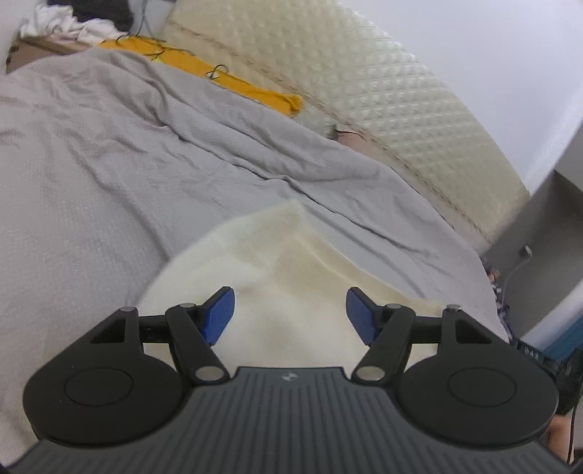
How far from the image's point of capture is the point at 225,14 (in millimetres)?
703

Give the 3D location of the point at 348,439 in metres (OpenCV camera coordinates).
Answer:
(0.010, 0.040, 0.039)

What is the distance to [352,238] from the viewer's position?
569 millimetres

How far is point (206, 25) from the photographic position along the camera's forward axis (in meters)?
0.72

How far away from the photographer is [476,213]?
112.5 cm

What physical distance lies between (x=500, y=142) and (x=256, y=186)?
1.22 m

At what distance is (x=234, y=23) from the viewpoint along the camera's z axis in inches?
28.49

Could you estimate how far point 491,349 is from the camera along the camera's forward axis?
0.06 meters

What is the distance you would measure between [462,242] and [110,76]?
3.647 ft

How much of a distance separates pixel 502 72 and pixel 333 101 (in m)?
0.87

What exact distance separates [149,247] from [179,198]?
0.354 feet

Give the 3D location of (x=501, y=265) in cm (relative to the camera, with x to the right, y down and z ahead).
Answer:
(125.9, 24.7, 130.0)

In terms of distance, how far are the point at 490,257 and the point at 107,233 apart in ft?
5.49

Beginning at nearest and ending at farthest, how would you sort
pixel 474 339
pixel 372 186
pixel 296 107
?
pixel 474 339 < pixel 372 186 < pixel 296 107

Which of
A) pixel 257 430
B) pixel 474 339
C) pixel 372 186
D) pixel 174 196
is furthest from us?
pixel 372 186

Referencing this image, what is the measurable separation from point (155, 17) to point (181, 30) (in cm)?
20.4

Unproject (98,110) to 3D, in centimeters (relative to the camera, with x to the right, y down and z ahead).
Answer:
(-31.6, -18.5, 33.2)

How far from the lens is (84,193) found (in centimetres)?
25.4

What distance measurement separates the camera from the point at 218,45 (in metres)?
0.76

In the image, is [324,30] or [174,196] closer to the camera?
[174,196]

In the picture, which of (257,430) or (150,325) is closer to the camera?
(257,430)

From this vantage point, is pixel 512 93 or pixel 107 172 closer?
pixel 107 172

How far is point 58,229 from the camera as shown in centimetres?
20.1
